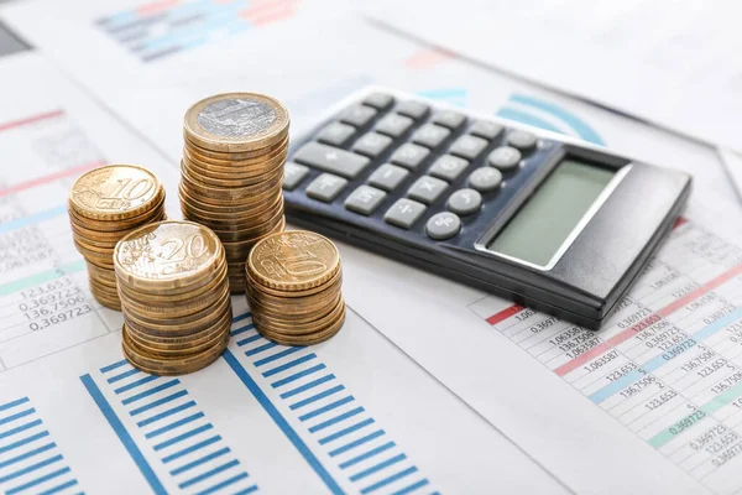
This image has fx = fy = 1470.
Q: What's the distance from my viewpoint to the calculator button located at x=332, y=160?
A: I'd say 37.2 cm.
Q: Work out how long the gold coin located at x=236, y=121 is.
A: Roughly 2.4 cm.
Q: Compute the depth of the gold coin located at x=236, y=121 in camera coordinates.
A: I'd estimate 33.2 cm.
